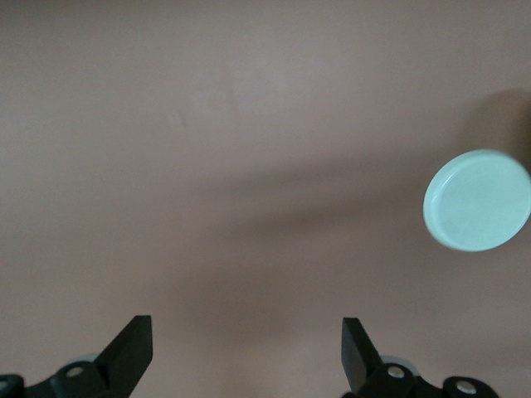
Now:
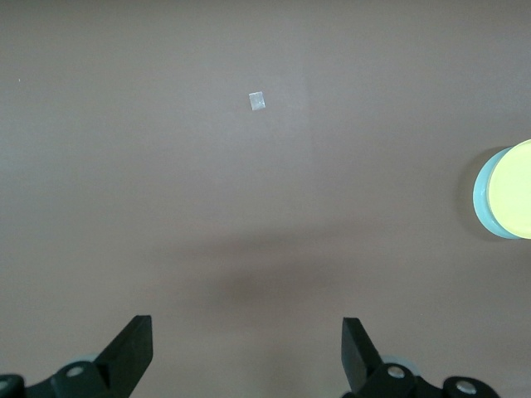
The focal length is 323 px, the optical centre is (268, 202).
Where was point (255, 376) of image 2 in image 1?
[211, 387]
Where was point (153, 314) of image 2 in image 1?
[106, 335]
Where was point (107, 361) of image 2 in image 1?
on the gripper
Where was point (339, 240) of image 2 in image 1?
[280, 260]
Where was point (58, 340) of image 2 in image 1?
[22, 360]
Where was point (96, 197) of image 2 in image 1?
[33, 230]
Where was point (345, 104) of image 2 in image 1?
[274, 119]
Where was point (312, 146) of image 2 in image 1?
[242, 167]
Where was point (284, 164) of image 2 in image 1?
[214, 188]
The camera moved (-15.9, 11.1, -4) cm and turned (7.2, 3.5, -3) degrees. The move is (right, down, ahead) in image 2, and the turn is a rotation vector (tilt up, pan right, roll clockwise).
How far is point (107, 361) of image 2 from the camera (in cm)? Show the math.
In image 1: it moves with the camera, so can't triangulate
Estimated depth ≈ 11.4 cm
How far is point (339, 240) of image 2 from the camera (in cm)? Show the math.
In image 1: (280, 260)
Lens distortion: small
Without the rotation = (280, 260) rotated by (-7.2, -3.5, 3) degrees = (256, 303)
Shift in x = 256 - 339 = -83 px
Pixels from centre = 256 - 268 = -12 px
Depth = (focal length · move right - pixels from centre · move ahead) / shift = (323 · (-15.9) - (-12) · (-4)) / (-83) = (-5135.7 - 48) / (-83) = -5183.7 / (-83) = 62.5 cm
